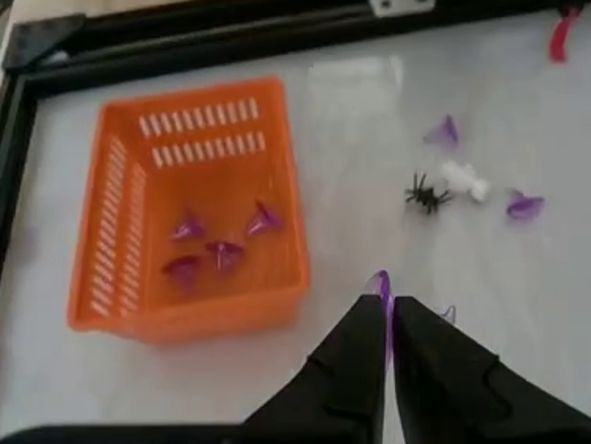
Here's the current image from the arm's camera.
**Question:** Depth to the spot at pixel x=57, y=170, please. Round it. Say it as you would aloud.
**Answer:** Thirty-eight centimetres.

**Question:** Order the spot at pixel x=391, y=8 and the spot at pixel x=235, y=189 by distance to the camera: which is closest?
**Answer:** The spot at pixel x=235, y=189.

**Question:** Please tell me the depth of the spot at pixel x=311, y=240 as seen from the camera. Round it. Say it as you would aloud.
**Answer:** Thirty-two centimetres.

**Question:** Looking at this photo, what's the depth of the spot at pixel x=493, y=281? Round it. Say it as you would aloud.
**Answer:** Twenty-eight centimetres.

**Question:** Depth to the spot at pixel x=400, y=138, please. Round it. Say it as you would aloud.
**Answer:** Thirty-five centimetres.

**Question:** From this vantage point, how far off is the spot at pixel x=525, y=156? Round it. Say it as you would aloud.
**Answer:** Thirty-three centimetres.

